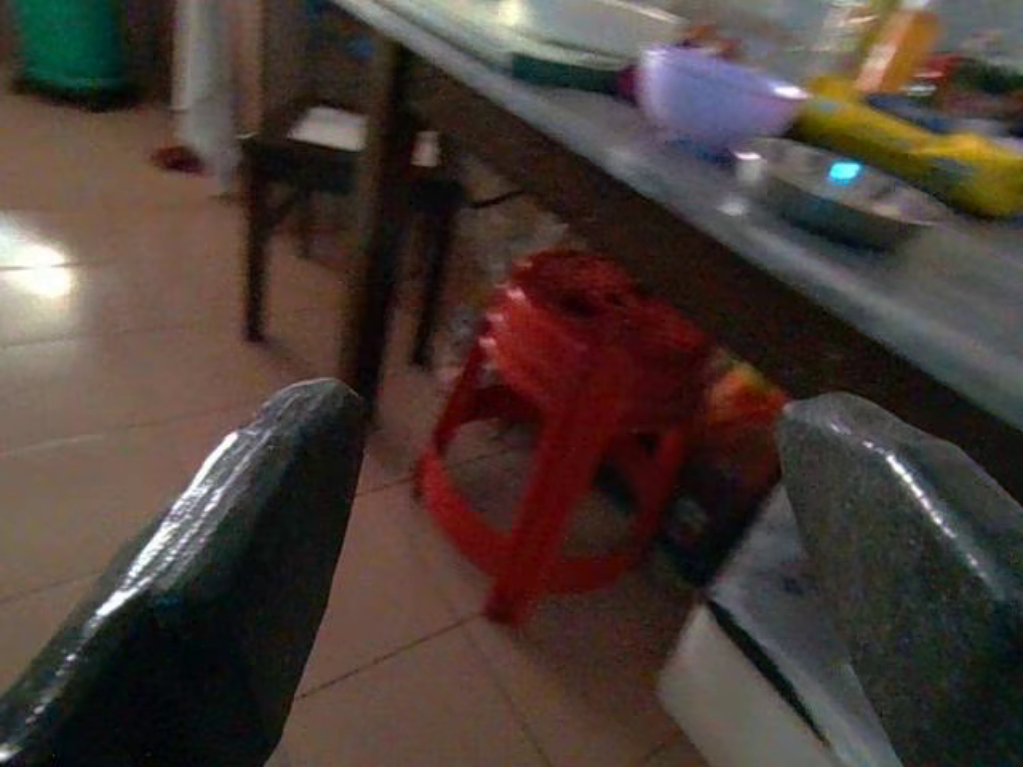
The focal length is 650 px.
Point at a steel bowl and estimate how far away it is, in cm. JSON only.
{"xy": [828, 203], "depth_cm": 42.3}
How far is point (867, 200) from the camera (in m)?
0.51
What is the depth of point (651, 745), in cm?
86.8
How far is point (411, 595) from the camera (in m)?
0.95
